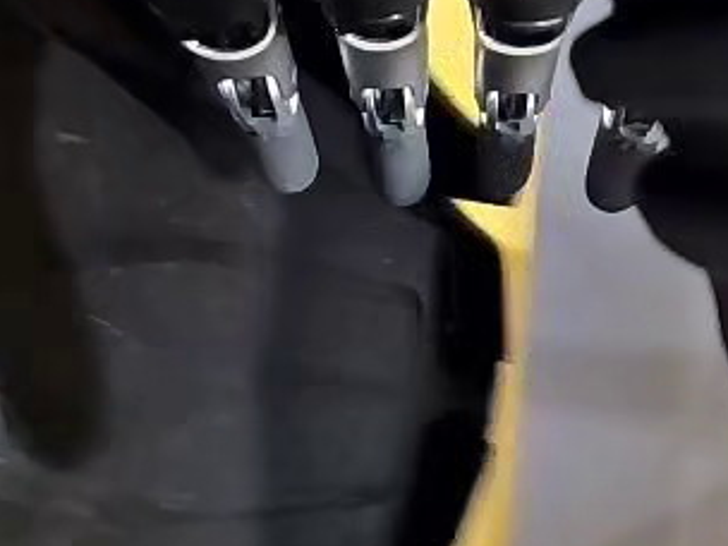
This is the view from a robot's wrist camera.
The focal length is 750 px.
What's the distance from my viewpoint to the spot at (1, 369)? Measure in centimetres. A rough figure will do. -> 14 centimetres
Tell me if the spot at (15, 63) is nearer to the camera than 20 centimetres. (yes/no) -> Yes
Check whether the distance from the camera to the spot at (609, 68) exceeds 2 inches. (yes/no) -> Yes
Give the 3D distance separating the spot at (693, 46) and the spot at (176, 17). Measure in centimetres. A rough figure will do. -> 8 centimetres
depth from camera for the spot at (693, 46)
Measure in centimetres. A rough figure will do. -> 6 centimetres
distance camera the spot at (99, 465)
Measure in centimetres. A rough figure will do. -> 16 centimetres
